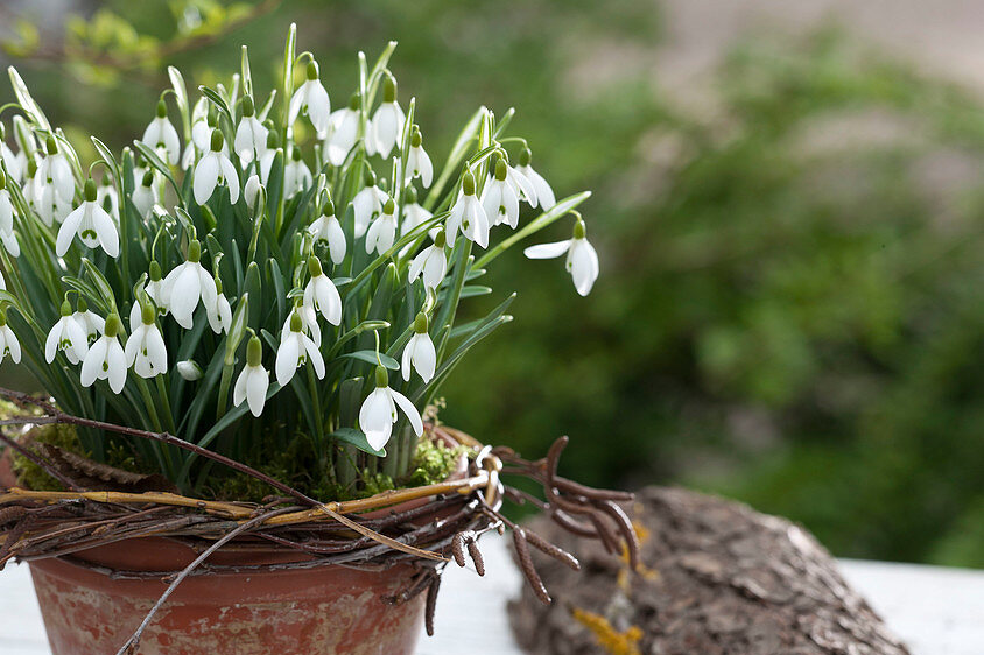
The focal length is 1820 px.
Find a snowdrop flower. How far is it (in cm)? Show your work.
Position in the image: (53, 183)
Edge pixels: (51, 224), (55, 138)
Size in pixels = sqrt((55 - 51)^2 + (224 - 138)^2) = 86 px
Physical size ≈ 3.1 cm
Distance from the camera = focal length * physical size / size in pixels = 1820 * 3.1 / 86 = 65.6 cm
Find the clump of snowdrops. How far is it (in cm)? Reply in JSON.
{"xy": [240, 262], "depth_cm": 66.6}
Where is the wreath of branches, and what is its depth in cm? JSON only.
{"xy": [196, 525], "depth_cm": 63.9}
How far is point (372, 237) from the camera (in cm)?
66.1
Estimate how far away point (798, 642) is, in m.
0.771
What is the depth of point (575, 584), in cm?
91.7
